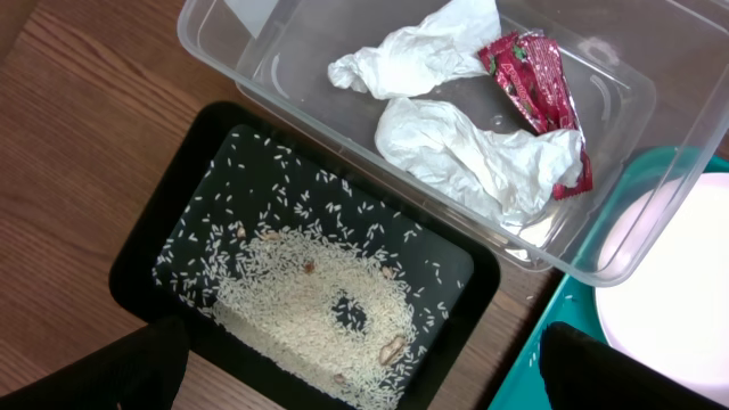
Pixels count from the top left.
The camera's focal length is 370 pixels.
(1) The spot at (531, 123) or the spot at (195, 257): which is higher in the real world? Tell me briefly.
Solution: The spot at (531, 123) is higher.
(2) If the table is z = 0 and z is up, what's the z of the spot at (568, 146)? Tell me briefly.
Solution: Its height is 4.9 centimetres.
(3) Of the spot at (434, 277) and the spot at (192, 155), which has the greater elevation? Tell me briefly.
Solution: It's the spot at (192, 155).
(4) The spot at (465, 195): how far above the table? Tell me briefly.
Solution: It's 2.1 centimetres up.
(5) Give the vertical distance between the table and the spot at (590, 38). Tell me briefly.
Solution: It's 2.1 centimetres up.
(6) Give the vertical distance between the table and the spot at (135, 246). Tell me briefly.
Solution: Its height is 2.5 centimetres.
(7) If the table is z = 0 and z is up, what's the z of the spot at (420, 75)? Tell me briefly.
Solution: It's 3.1 centimetres up.
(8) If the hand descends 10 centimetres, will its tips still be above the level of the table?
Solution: Yes
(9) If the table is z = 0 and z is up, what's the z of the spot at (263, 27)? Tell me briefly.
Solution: It's 2.4 centimetres up.
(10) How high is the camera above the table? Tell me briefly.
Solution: It's 32.2 centimetres up.
